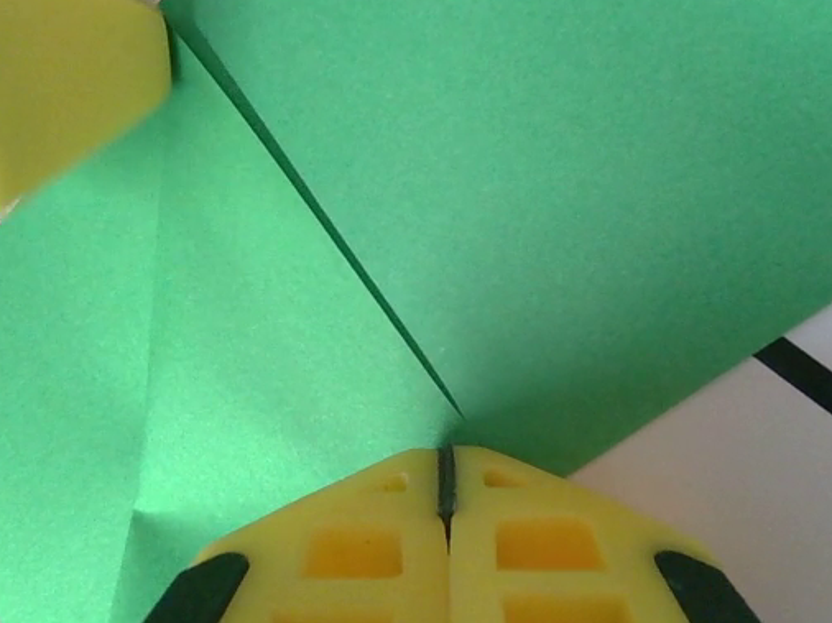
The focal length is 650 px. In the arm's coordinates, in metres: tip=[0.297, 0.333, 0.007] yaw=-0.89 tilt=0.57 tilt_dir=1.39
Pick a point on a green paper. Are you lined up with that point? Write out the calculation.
Green paper: pixel (617, 102)
Spot straight below the gripper: (450, 484)
Offset right in the picture: about 0.024 m
Offset up in the picture: about 0.052 m
Picture right, in the arm's axes = (cos(yaw), sin(yaw)) = (cos(-0.89), sin(-0.89)) = (0.629, -0.777)
Picture up, in the arm's axes = (-sin(yaw), cos(yaw)) = (0.777, 0.629)
Move = offset right * picture right + offset up * picture up = 0.024 * (0.629, -0.777) + 0.052 * (0.777, 0.629) = (0.056, 0.014) m
Target = tip + move = (0.297, 0.333) + (0.056, 0.014) = (0.353, 0.347) m
Length of the move = sqrt(0.056^2 + 0.014^2) = 0.058 m
Lined up (within 0.02 m)? 0.058 >= 0.02, so no
